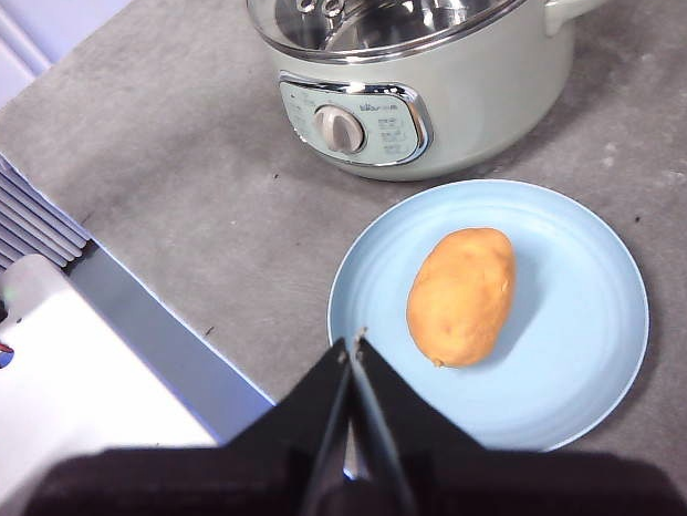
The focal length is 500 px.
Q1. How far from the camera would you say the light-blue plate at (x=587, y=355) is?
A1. It's roughly 30.7 centimeters from the lens.

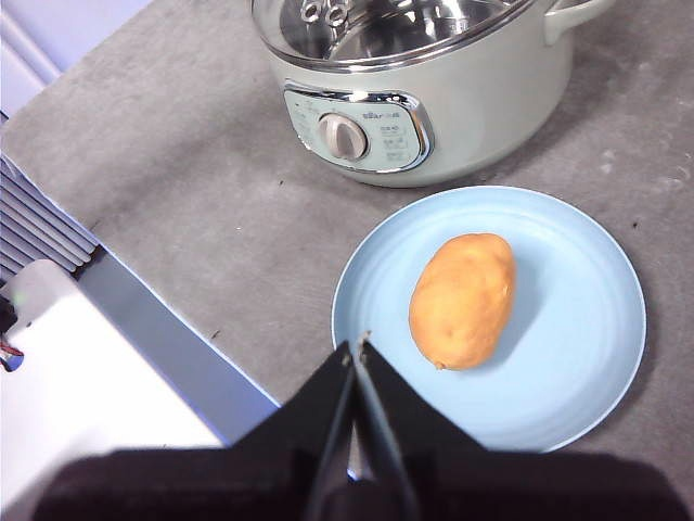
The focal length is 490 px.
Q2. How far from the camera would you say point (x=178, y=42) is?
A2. It's roughly 68.2 centimeters from the lens.

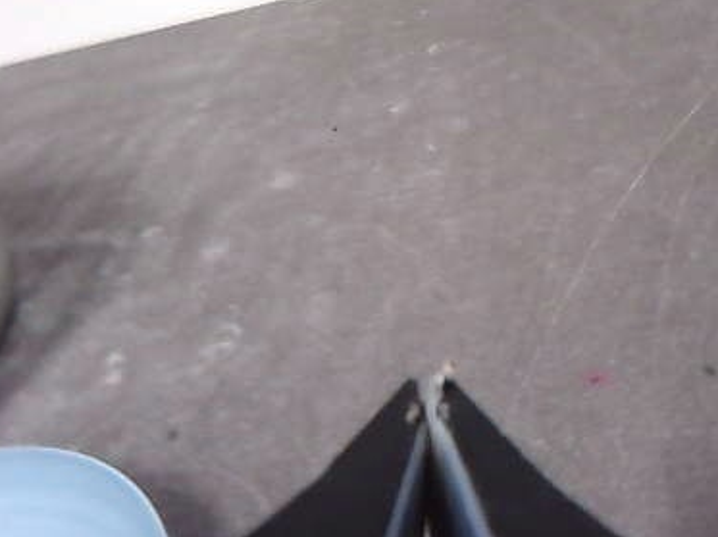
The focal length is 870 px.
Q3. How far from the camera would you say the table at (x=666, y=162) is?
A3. It's roughly 37.9 centimeters from the lens.

